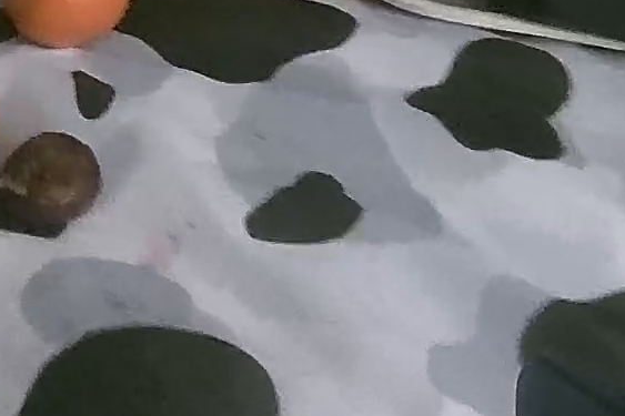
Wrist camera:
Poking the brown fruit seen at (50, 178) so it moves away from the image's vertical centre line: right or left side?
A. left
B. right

B.

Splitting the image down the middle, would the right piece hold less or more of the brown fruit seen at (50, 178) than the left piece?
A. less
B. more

A.

